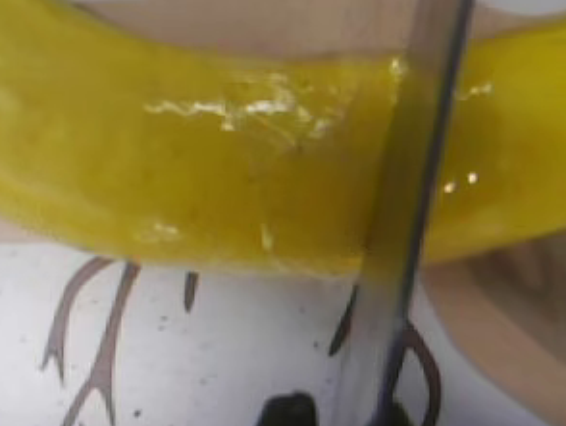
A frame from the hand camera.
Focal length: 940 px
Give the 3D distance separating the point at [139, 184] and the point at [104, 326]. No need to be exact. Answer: 3 cm.
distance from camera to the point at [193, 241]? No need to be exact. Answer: 13 cm.
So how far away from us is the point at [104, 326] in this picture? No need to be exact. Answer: 15 cm.
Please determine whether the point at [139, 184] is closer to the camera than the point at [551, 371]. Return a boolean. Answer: True
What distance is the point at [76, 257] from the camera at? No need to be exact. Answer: 15 cm.
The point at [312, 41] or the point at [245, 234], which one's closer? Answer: The point at [245, 234].
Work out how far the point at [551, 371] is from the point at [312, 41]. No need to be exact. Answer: 7 cm.
